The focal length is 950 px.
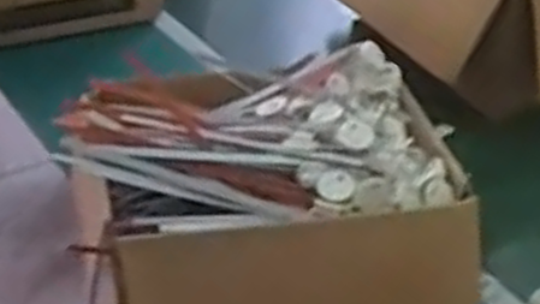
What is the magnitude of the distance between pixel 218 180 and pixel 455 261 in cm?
26.2

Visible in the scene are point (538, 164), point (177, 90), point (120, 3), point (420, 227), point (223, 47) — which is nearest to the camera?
point (420, 227)

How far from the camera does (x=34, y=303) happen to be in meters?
1.852

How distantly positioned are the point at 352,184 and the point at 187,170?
0.576ft

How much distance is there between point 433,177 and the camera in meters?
1.026

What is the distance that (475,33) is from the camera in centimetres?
132.7

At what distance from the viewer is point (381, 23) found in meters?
1.418

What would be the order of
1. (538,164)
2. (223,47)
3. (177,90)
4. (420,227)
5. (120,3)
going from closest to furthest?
(420,227) < (177,90) < (538,164) < (120,3) < (223,47)

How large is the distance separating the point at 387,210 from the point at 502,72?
45.0cm

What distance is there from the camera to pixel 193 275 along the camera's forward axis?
918 millimetres

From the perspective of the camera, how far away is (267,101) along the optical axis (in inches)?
43.99

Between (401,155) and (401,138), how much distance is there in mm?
31

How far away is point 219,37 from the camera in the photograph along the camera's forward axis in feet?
6.229

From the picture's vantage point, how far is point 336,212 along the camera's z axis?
978 mm

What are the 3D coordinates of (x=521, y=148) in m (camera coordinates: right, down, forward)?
(0.351, -0.005, 1.336)

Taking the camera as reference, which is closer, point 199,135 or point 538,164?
point 199,135

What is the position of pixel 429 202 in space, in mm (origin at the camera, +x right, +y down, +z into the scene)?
(167, 53, 995)

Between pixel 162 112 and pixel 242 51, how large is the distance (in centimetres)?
89.3

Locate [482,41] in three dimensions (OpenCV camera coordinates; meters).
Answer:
(0.296, -0.154, 1.331)

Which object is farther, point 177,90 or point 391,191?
point 177,90

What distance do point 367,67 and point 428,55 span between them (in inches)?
9.12

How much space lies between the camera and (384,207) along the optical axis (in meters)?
0.982

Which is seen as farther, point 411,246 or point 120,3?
point 120,3
